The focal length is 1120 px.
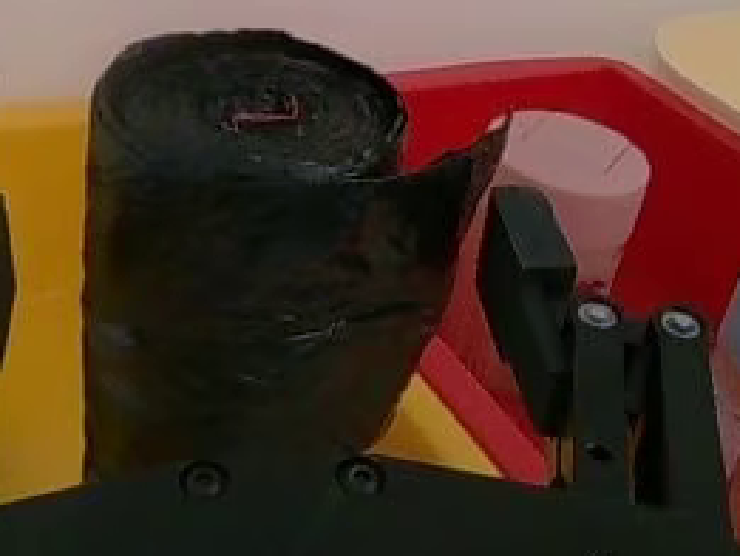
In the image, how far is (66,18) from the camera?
397 mm

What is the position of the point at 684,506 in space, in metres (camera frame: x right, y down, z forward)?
(0.037, 0.027, 0.144)

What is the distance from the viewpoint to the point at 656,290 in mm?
475

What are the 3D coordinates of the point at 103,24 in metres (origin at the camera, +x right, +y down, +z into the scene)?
(-0.100, -0.095, 0.406)

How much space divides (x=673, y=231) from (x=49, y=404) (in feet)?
0.845

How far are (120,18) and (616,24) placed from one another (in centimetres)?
26.5

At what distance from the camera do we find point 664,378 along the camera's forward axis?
15.4 cm

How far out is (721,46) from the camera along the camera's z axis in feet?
1.849

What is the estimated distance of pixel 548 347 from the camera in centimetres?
16.2

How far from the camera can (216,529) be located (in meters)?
0.119

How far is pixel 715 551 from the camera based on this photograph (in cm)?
12.3

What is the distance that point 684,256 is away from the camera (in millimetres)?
463

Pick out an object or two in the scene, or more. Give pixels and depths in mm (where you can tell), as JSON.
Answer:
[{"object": "garbage bag", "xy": [242, 137]}, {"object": "pink-lidded jar", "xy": [579, 191], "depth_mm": 367}]
